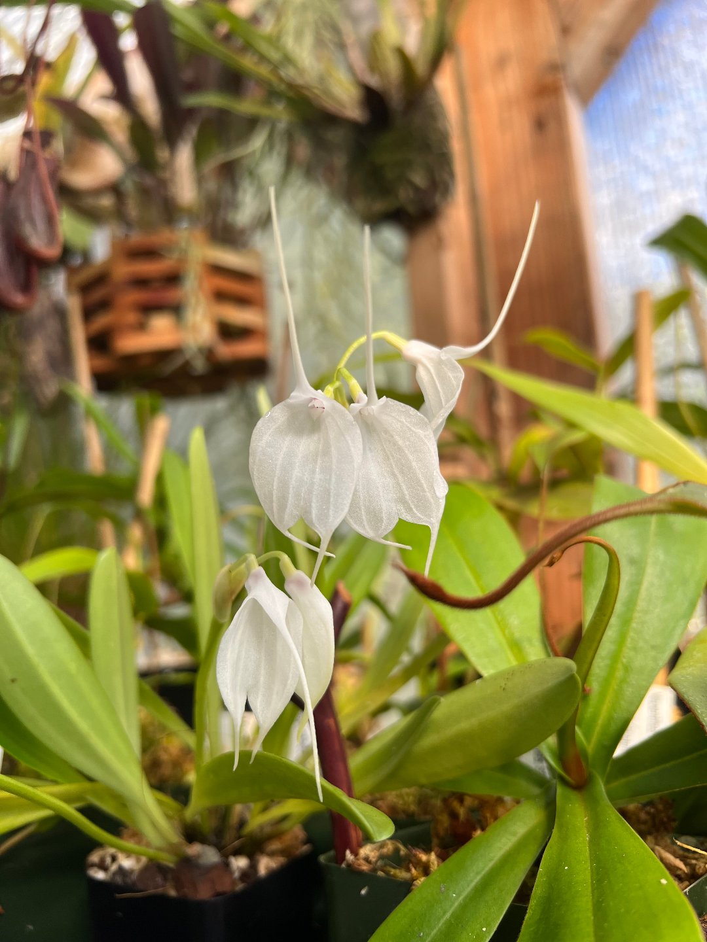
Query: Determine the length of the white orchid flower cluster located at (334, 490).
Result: 18.7 cm end to end.
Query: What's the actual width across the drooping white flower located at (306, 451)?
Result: Maybe 3.2 cm.
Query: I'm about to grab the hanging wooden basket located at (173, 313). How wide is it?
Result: roughly 15.8 cm
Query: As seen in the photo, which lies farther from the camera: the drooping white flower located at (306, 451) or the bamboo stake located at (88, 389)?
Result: Farther: the bamboo stake
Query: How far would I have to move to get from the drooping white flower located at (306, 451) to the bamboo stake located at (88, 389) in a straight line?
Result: My estimate is 57.4 cm.
